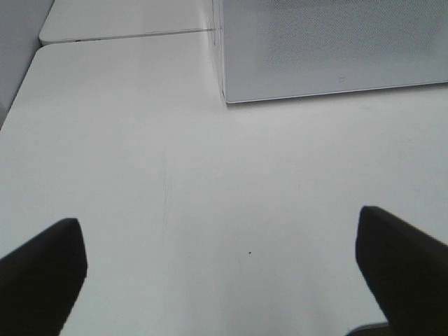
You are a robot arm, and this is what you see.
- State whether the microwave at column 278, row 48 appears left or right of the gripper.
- Right
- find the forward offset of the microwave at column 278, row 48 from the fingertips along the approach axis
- Roughly 0.377m
